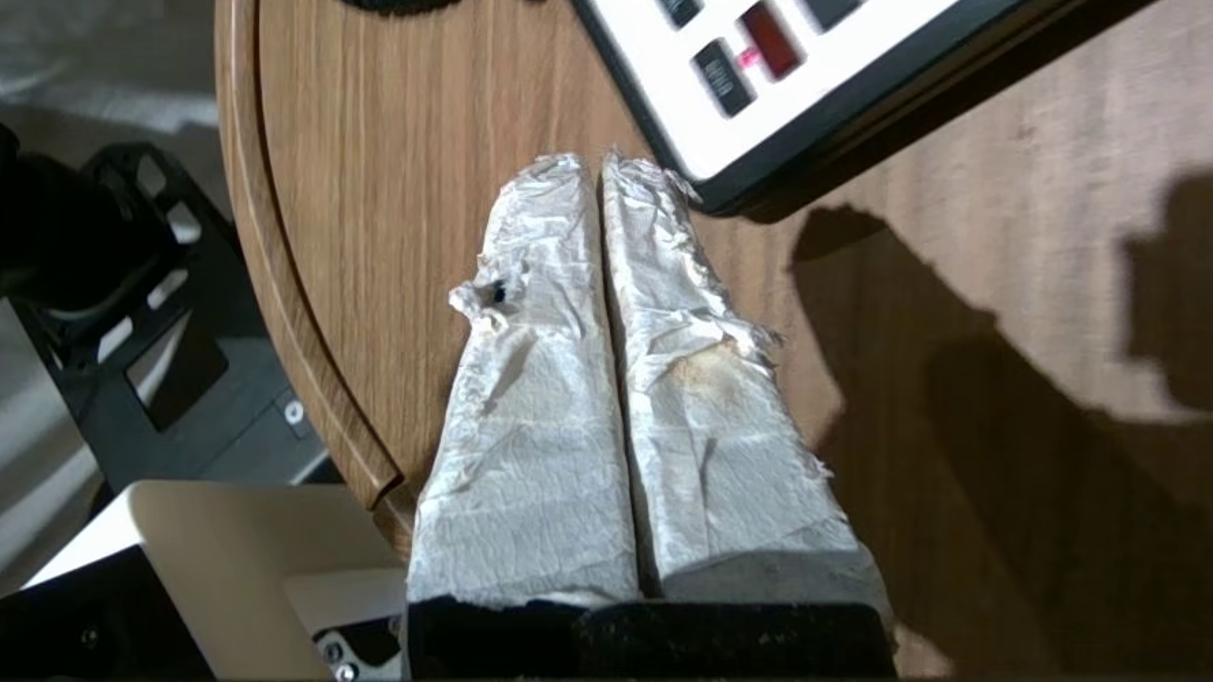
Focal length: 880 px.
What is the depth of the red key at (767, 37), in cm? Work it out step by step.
Physical size ≈ 1.5 cm
Edge pixels: (749, 9), (789, 71)
Size in pixels = √((789 − 749)² + (71 − 9)²) = 74 px
Distance = focal length × physical size ÷ size in pixels = 880 × 1.5 ÷ 74 = 17.8 cm
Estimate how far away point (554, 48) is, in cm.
24.1
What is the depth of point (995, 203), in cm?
17.9
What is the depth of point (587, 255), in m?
0.10
